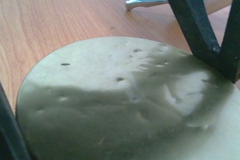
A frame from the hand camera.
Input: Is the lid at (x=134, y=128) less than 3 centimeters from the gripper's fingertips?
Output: No
